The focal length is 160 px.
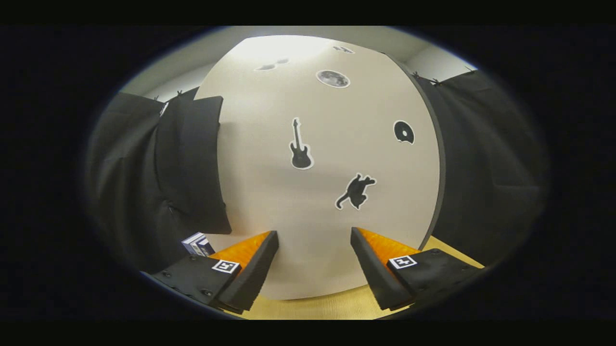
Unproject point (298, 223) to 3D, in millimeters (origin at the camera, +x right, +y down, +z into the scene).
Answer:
(-13, 55, 165)

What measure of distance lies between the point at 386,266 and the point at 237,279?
0.305 feet

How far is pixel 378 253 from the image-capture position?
101mm

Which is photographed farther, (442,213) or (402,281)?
(442,213)

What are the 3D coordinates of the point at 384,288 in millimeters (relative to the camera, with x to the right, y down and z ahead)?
(43, 72, 61)

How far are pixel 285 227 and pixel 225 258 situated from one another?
0.266ft

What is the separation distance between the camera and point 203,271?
61mm

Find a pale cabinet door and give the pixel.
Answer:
(308, 192)

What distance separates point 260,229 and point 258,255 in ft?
0.174

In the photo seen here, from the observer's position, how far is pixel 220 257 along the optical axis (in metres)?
0.089

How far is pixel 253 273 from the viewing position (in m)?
0.081

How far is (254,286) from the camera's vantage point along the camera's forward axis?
76 millimetres

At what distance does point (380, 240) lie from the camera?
0.119 metres

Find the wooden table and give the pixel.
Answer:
(332, 307)

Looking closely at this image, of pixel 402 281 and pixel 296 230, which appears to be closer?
pixel 402 281

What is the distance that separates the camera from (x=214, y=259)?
7.8 cm

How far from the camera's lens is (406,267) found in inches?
2.62

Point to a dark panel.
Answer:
(193, 163)
